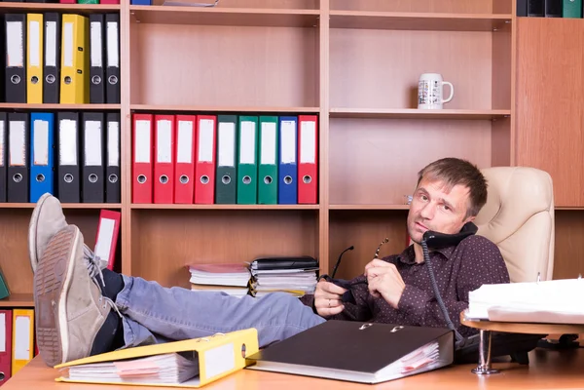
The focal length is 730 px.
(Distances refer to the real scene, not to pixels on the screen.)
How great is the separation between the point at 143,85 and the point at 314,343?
2052 millimetres

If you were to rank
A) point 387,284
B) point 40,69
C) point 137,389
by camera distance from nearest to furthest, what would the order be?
point 137,389 < point 387,284 < point 40,69

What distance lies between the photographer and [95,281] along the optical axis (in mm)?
1507

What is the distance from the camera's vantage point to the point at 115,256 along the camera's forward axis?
9.28 ft

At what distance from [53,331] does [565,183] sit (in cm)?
220

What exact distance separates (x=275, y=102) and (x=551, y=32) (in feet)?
3.71

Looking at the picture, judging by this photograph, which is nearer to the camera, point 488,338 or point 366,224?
point 488,338

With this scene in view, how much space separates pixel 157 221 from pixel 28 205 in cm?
53

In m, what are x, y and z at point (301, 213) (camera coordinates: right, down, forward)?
(0.04, 0.08, 3.09)

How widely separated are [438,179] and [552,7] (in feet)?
4.39

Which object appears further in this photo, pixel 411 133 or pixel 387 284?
pixel 411 133

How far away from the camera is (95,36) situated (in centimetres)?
277

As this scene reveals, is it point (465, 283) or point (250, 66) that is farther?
point (250, 66)

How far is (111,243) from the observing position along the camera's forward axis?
2.79 m

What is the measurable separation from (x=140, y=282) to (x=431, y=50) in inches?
76.9

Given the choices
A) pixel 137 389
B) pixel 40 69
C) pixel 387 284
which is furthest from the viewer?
pixel 40 69

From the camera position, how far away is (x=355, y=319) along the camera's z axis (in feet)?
6.56

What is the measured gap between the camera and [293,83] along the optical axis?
3080 mm

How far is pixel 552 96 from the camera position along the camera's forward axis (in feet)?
9.45

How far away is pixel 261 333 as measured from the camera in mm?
1597

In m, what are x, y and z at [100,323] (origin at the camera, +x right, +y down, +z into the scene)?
(-0.37, 0.25, 1.42)

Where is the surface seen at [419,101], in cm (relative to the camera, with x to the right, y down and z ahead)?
(51, -37, 293)

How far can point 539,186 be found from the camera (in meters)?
2.08
